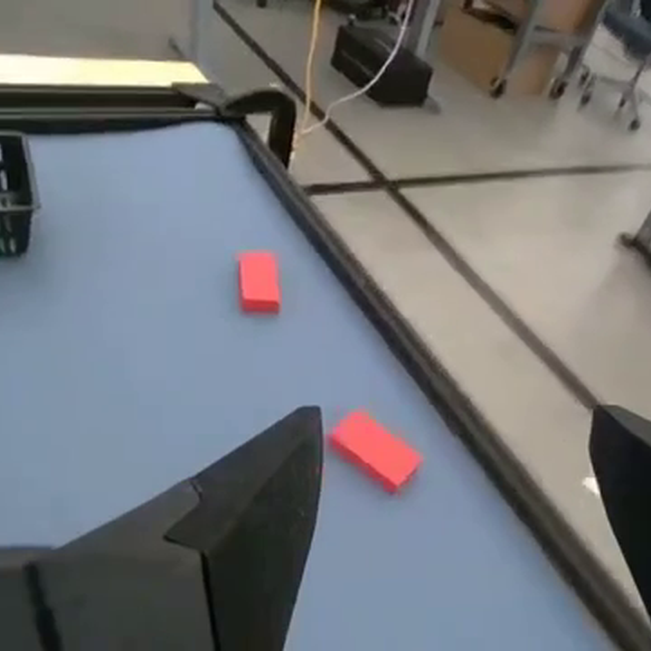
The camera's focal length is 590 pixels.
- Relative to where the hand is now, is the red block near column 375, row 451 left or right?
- Left
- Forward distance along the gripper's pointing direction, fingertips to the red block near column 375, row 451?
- 240 mm
